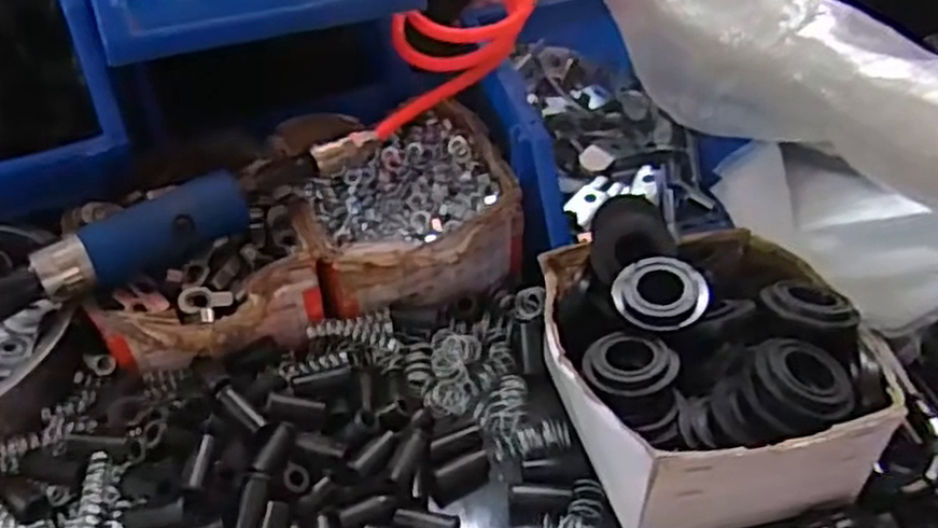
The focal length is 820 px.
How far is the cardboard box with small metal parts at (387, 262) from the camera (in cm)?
55.9
